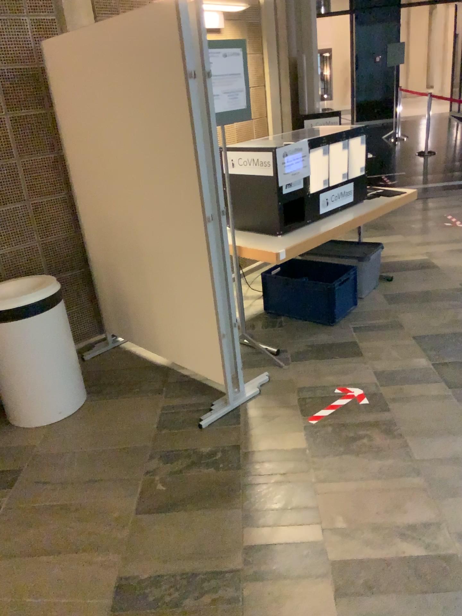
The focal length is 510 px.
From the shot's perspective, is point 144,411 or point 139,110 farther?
point 144,411

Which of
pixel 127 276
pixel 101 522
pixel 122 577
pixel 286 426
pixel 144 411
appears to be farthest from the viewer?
pixel 127 276

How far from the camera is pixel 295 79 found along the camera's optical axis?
4914 mm

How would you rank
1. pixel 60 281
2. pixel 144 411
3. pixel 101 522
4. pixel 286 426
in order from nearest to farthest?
pixel 101 522
pixel 286 426
pixel 144 411
pixel 60 281

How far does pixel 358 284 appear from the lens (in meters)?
3.93

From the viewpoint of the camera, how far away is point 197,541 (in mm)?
1937

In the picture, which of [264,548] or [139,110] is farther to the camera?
[139,110]

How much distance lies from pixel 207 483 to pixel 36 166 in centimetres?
213

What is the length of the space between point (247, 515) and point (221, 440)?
52 centimetres

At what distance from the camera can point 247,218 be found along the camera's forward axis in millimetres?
3174

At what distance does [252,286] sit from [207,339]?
4.02ft

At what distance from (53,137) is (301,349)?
2035 mm

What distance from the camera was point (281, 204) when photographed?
10.1 feet

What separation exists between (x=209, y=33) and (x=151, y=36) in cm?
59

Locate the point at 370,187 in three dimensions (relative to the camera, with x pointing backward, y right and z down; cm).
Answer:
(-397, 110, -88)

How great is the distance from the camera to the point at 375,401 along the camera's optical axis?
2.66 meters

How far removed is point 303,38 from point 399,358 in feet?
11.1

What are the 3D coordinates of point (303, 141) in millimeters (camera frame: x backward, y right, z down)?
(-3188, 458, -997)

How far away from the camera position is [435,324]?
3324 millimetres

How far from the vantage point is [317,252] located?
4008 mm

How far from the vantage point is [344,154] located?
347 centimetres

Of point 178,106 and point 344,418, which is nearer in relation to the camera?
point 178,106

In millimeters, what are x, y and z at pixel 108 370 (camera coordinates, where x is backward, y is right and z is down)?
(-3297, -787, 448)
